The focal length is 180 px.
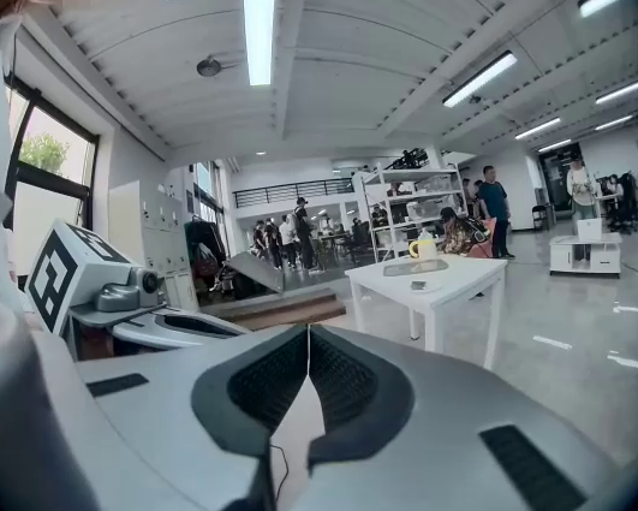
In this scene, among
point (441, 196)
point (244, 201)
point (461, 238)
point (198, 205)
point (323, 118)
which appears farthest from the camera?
point (244, 201)

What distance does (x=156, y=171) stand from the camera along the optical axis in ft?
6.44

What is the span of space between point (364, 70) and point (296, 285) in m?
3.36

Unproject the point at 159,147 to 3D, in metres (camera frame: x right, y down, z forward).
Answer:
(-2.398, -1.554, 1.883)

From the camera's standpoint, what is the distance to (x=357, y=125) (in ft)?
9.05

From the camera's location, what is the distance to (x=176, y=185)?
8.498ft

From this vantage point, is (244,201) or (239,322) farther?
(244,201)

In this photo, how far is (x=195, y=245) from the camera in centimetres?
272.8

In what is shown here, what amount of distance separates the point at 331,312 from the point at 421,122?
149.70 inches

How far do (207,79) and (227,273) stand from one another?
9.341 ft

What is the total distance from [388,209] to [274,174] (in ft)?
15.34

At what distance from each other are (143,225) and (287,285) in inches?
95.58

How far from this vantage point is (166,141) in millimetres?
1959

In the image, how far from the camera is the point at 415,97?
1900mm

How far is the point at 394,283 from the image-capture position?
2.785ft

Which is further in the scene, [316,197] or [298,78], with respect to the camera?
[316,197]

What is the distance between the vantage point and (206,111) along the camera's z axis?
1679 mm

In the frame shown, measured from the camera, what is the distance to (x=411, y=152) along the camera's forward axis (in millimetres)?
6275

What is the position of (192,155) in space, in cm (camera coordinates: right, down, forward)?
(-205.8, -157.9, 232.3)

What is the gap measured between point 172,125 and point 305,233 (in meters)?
3.22

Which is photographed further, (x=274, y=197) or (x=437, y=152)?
(x=274, y=197)

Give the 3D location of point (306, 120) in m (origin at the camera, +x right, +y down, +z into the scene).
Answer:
(-0.181, -2.116, 2.421)

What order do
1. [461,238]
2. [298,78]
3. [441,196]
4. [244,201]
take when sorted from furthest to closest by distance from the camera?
[244,201]
[441,196]
[461,238]
[298,78]
